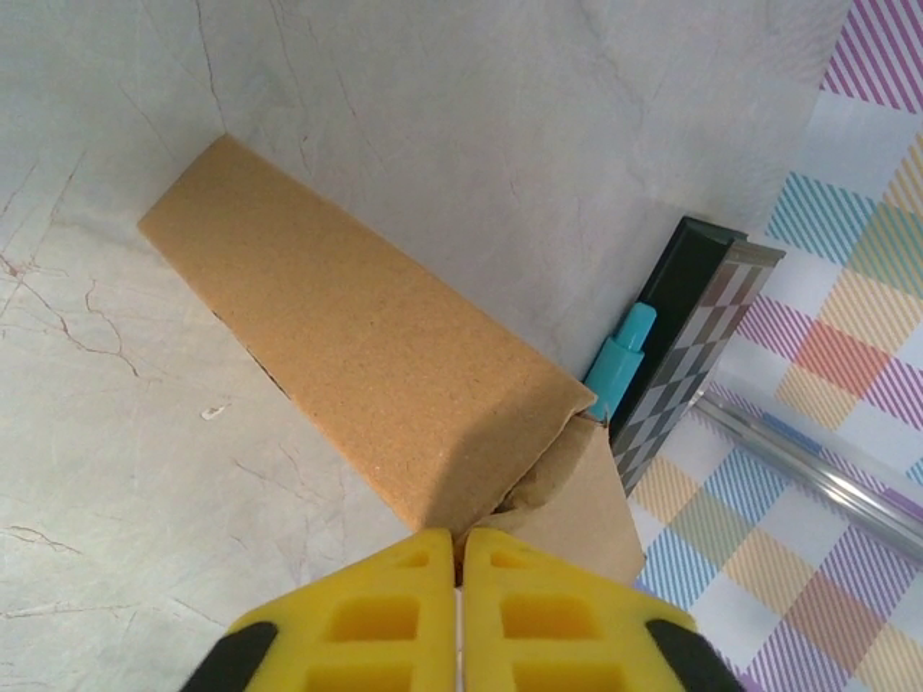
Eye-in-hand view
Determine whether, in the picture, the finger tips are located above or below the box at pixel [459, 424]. Below
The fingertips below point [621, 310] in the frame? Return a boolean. True
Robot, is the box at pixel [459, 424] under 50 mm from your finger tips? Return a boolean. True
